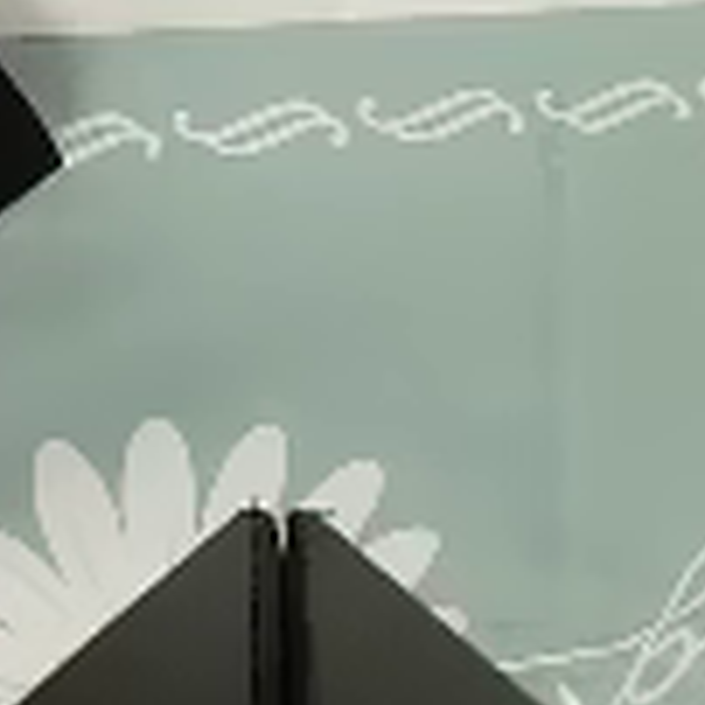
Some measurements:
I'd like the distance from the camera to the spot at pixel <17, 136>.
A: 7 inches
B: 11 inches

B

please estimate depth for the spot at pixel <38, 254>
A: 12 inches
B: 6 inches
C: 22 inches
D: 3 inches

A

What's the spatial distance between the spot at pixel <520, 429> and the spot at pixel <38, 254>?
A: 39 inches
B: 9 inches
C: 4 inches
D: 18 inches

C

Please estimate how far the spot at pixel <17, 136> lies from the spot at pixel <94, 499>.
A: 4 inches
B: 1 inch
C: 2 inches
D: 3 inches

D

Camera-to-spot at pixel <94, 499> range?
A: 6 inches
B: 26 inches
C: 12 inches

C

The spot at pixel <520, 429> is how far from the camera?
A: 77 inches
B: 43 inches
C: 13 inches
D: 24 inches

C

